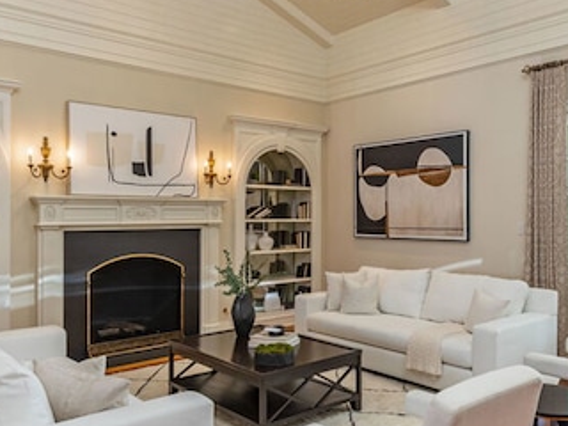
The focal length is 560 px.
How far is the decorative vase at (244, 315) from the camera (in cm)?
419.9
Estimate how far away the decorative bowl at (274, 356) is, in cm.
355.7
